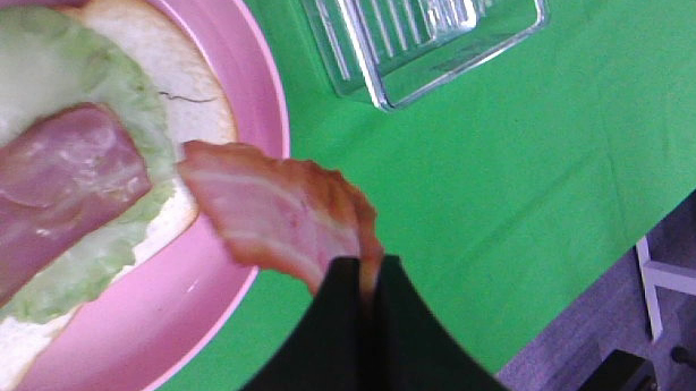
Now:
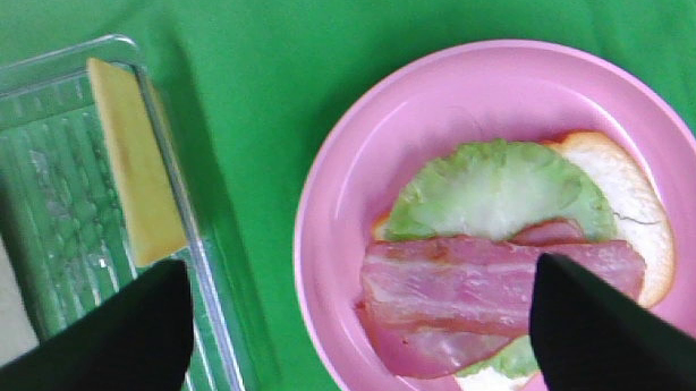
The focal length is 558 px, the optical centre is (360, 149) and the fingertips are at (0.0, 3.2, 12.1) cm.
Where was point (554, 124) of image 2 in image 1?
out of view
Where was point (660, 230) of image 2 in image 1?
[217, 107]
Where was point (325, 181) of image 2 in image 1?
out of view
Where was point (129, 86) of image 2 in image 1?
out of view
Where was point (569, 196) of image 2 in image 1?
[96, 75]
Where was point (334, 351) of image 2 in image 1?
out of view
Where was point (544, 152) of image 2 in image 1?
[55, 20]
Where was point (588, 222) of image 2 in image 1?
[127, 106]
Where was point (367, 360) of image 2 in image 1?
out of view
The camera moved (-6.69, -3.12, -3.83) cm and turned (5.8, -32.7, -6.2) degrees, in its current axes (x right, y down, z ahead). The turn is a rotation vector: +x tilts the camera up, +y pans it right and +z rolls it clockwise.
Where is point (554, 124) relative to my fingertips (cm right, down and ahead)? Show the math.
In image 1: out of view, so can't triangulate
Depth by eye ≈ 28.9 cm
Right of the camera = (x − centre x) × depth ÷ focal length = (554 − 360) × 28.9 ÷ 558 = 10.0 cm
Down from the camera = (y − centre y) × depth ÷ focal length = (124 − 149) × 28.9 ÷ 558 = -1.3 cm
From the fingertips = (right, down, depth) − fingertips = (10.0, -1.3, 28.9) − (0.0, 3.2, 12.1) = (10.0, -4.5, 16.8) cm
Between the fingers? no
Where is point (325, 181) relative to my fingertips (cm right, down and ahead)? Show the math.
In image 1: out of view, so can't triangulate
Depth by eye ≈ 27.6 cm
Right of the camera = (x − centre x) × depth ÷ focal length = (325 − 360) × 27.6 ÷ 558 = -1.7 cm
Down from the camera = (y − centre y) × depth ÷ focal length = (181 − 149) × 27.6 ÷ 558 = 1.6 cm
From the fingertips = (right, down, depth) − fingertips = (-1.7, 1.6, 27.6) − (0.0, 3.2, 12.1) = (-1.7, -1.6, 15.5) cm
Between the fingers? no
